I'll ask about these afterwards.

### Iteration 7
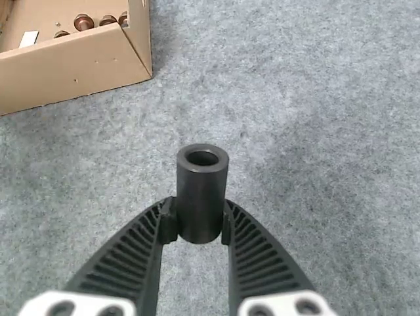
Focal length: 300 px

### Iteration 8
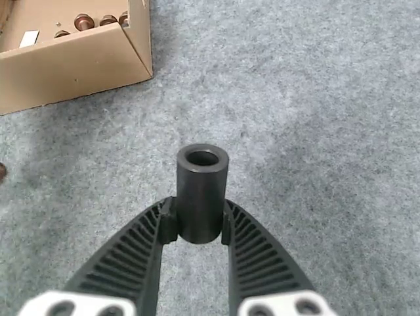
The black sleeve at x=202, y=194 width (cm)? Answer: 1.9
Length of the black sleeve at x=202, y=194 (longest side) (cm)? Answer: 4.2
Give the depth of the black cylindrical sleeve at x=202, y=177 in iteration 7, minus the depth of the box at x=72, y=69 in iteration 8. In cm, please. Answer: -15.5
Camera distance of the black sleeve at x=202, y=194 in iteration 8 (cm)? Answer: 11.2
